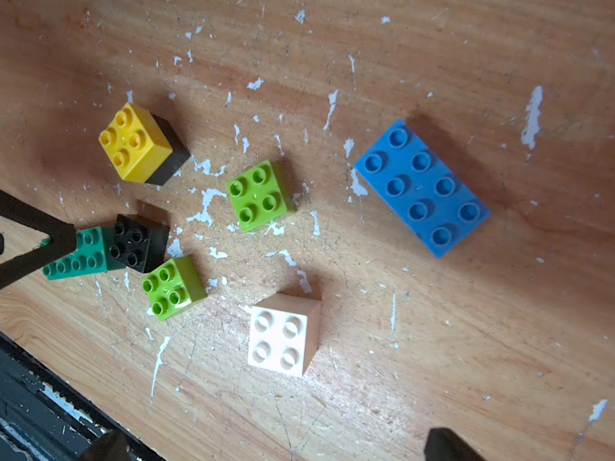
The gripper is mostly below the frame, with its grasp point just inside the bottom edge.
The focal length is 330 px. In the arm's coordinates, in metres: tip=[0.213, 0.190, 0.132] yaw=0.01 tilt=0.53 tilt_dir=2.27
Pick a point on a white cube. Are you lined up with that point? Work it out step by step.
White cube: pixel (284, 320)
Spot straight below the gripper: (345, 334)
Offset right in the picture ≈ -0.028 m
Offset up in the picture ≈ 0.013 m
Picture right, in the arm's axes = (cos(yaw), sin(yaw)) = (cos(0.01), sin(0.01)) = (1.000, 0.010)
Picture up, in the arm's axes = (-sin(yaw), cos(yaw)) = (-0.010, 1.000)
Move = offset right × picture right + offset up × picture up = -0.028 × (1.000, 0.010) + 0.013 × (-0.010, 1.000) = (-0.028, 0.013) m
Goal = tip + move = (0.213, 0.190) + (-0.028, 0.013) = (0.185, 0.203) m
Length of the move = √((-0.028)² + 0.013²) = 0.031 m
Lined up (within 0.02 m)? 0.031 ≥ 0.02, so no
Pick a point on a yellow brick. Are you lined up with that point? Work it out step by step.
Yellow brick: pixel (134, 144)
Spot straight below the gripper: (345, 334)
Offset right in the picture ≈ -0.124 m
Offset up in the picture ≈ 0.107 m
Picture right, in the arm's axes = (cos(yaw), sin(yaw)) = (cos(0.01), sin(0.01)) = (1.000, 0.010)
Picture up, in the arm's axes = (-sin(yaw), cos(yaw)) = (-0.010, 1.000)
Move = offset right × picture right + offset up × picture up = -0.124 × (1.000, 0.010) + 0.107 × (-0.010, 1.000) = (-0.125, 0.106) m
Goal = tip + move = (0.213, 0.190) + (-0.125, 0.106) = (0.088, 0.296) m
Length of the move = √((-0.125)² + 0.106²) = 0.164 m
Lined up (within 0.02 m)? 0.164 ≥ 0.02, so no
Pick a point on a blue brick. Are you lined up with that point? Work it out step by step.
Blue brick: pixel (413, 181)
Spot straight below the gripper: (345, 334)
Offset right in the picture ≈ 0.036 m
Offset up in the picture ≈ 0.083 m
Picture right, in the arm's axes = (cos(yaw), sin(yaw)) = (cos(0.01), sin(0.01)) = (1.000, 0.010)
Picture up, in the arm's axes = (-sin(yaw), cos(yaw)) = (-0.010, 1.000)
Move = offset right × picture right + offset up × picture up = 0.036 × (1.000, 0.010) + 0.083 × (-0.010, 1.000) = (0.035, 0.083) m
Goal = tip + move = (0.213, 0.190) + (0.035, 0.083) = (0.248, 0.273) m
Length of the move = √(0.035² + 0.083²) = 0.090 m
Lined up (within 0.02 m)? 0.090 ≥ 0.02, so no
